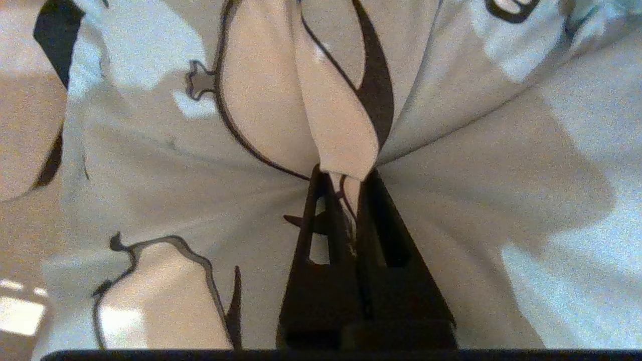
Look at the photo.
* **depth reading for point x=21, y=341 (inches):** 26.2
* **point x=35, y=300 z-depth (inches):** 26.0
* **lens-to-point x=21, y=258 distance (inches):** 25.1
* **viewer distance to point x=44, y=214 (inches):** 25.1
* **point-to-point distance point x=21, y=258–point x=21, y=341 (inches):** 7.1
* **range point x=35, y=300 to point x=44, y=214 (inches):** 7.2
